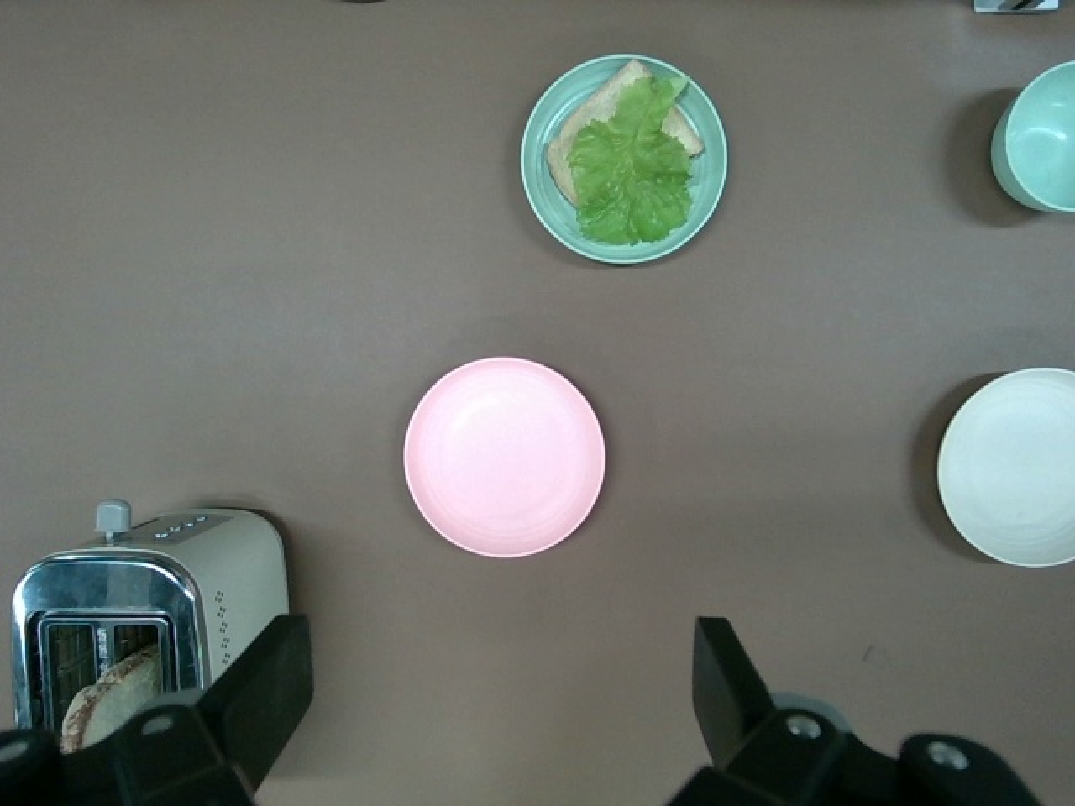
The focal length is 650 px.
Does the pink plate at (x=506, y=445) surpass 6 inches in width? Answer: yep
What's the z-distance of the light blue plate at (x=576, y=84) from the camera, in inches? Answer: about 24.6 inches
